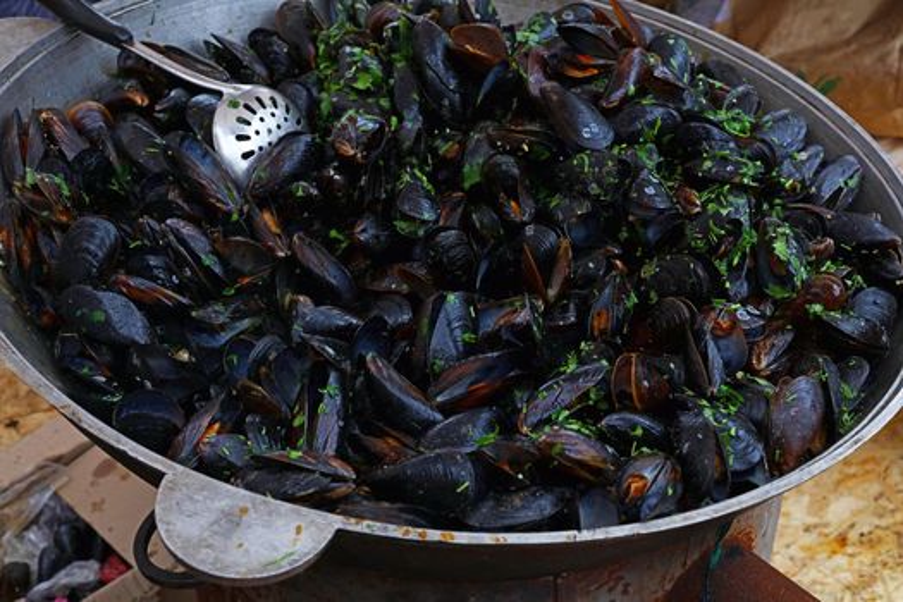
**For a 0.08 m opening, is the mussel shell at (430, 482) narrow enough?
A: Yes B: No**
A

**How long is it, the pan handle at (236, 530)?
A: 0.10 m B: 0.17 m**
A

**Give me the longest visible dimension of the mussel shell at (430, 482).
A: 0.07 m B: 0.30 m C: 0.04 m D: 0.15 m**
A

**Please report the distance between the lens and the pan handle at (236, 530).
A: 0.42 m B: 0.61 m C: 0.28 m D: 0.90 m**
D

